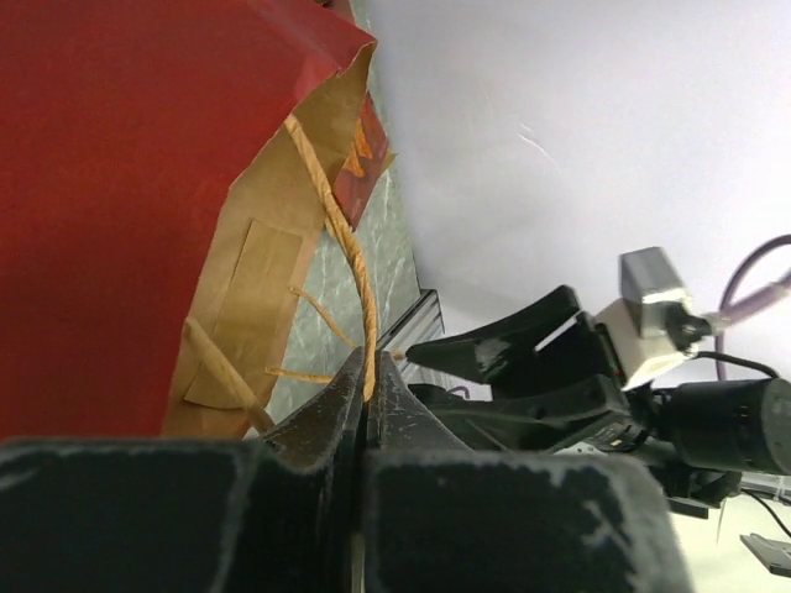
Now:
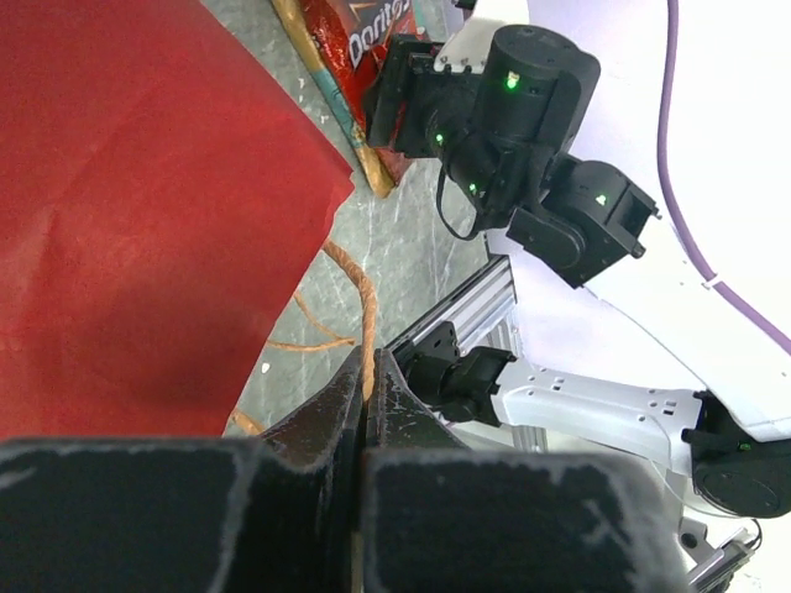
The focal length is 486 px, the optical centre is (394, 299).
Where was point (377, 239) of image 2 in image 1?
[329, 280]
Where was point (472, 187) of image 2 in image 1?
moved
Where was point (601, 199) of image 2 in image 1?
moved
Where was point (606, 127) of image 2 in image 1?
[522, 180]
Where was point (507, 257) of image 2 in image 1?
[435, 291]
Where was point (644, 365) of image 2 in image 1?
hidden
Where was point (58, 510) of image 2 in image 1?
on the gripper
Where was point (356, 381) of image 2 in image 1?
on the gripper
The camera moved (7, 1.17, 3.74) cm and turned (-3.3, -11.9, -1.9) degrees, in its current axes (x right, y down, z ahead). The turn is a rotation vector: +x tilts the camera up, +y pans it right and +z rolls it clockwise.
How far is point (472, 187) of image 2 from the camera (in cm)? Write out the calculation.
In image 1: it moved, so can't triangulate
Depth ≈ 36.2 cm
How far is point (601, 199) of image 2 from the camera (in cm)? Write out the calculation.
In image 1: it moved, so can't triangulate
Depth ≈ 33.4 cm
